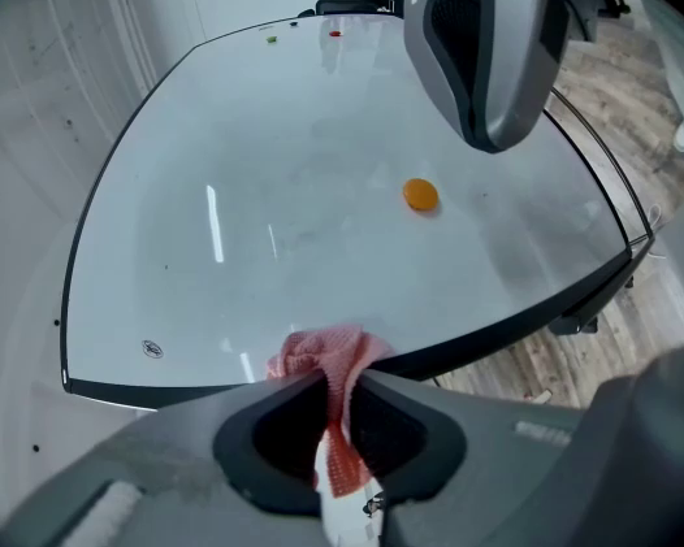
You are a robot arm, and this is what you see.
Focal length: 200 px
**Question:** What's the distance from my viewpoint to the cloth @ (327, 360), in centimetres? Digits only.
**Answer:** 10.7

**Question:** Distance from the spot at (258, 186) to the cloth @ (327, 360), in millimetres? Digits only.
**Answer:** 149

